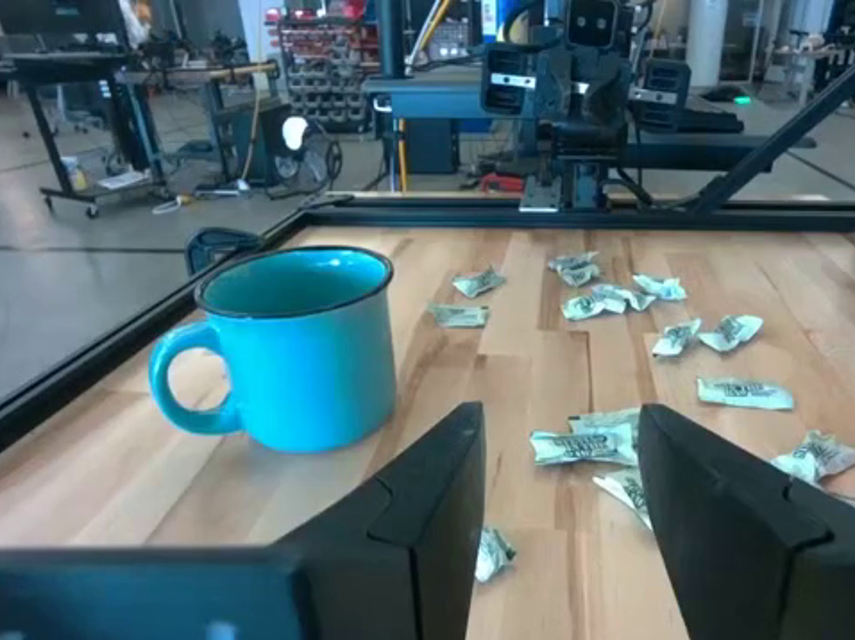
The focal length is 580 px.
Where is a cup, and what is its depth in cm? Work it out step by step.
Location: (297, 324)
Edge pixels: (156, 349), (392, 349)
Span in pixels = 392 - 156 = 236 px
Actual span ≈ 12.5 cm
Depth = focal length · actual span / span in pixels = 580 · 12.5 / 236 = 30.7 cm
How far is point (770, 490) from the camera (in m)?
0.071
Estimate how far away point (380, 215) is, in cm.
70.3
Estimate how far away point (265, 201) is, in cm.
328.0
